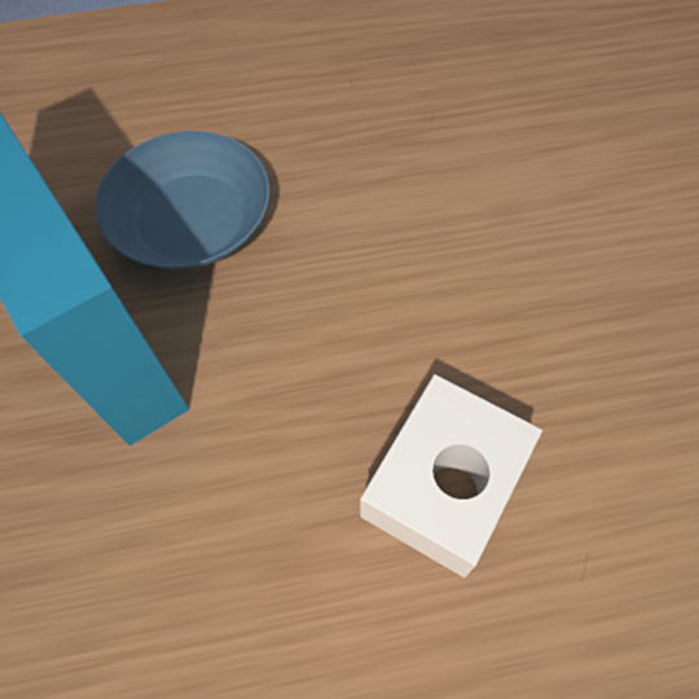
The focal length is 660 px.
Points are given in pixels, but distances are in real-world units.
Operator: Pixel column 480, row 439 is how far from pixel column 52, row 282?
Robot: 19.5cm
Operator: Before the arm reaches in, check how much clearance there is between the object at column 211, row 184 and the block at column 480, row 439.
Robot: 13.6cm
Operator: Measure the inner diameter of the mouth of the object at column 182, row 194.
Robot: 9.9cm
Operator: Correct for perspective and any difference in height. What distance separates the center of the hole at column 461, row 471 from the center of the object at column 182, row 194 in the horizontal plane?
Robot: 22.8cm
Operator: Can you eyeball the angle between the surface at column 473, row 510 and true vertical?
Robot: 90 deg
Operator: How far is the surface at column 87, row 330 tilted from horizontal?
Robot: 90 deg
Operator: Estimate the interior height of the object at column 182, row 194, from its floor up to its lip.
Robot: 1.9cm
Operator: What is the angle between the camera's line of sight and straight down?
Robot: 27 deg
